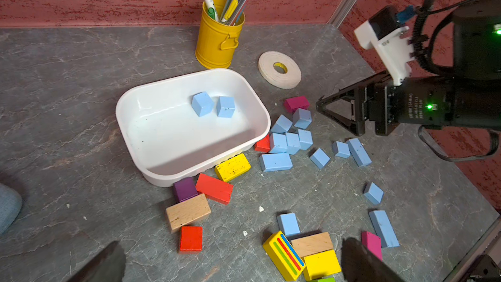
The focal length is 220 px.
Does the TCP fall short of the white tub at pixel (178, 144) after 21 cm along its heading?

yes

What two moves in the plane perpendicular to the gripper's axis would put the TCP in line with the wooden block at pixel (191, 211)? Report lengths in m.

left: 0.061 m, down: 0.159 m

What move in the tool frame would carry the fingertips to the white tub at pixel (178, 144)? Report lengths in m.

left: 0.099 m, down: 0.120 m, forward: 0.278 m

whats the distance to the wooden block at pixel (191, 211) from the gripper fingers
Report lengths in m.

approximately 0.241 m

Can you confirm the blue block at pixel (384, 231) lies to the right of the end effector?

yes

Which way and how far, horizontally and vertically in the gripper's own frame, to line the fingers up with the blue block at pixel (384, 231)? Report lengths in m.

right: 0.283 m, down: 0.262 m

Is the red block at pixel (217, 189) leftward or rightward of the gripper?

left

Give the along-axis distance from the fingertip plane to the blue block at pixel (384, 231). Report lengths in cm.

approximately 22.0 cm

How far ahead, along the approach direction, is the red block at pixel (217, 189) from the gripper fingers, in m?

approximately 0.217 m

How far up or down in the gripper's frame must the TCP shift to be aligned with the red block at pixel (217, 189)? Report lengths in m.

down: 0.163 m

